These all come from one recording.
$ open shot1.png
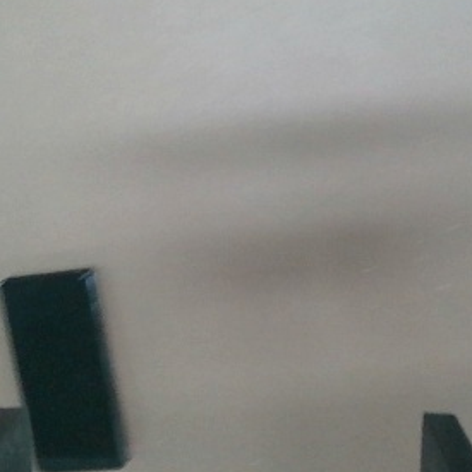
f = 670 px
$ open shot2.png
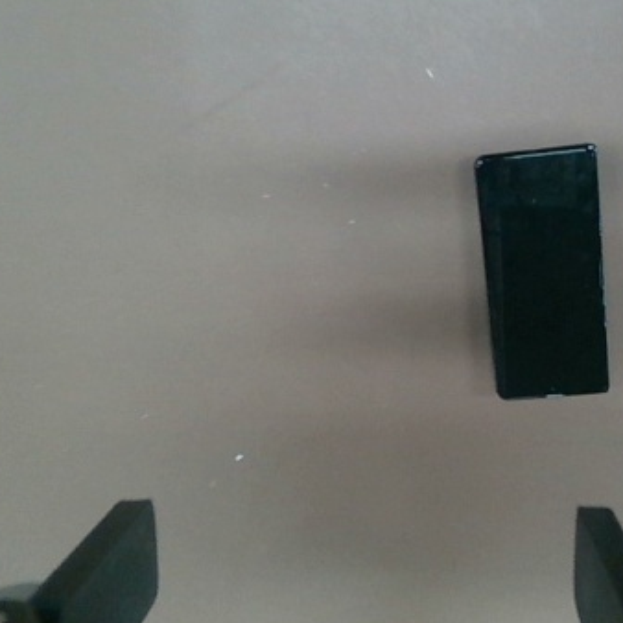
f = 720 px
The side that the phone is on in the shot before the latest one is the left.
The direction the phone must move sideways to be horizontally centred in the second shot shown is left.
